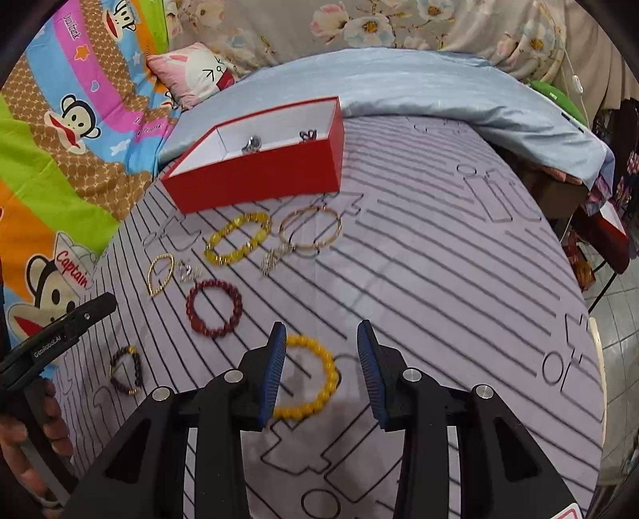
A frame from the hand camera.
As far as I can tell, the spot at (128, 295) is 24.3 cm from the camera.
The distance between the camera and the spot at (358, 388) comes out to 14.6 cm.
The estimated distance from the spot at (128, 295) to the spot at (123, 249) is 11.6 cm.
Along the camera's viewing axis, the spot at (179, 237) is 28.0 cm out.
The spot at (179, 237) lies at a distance from the spot at (358, 388) of about 27.2 cm.
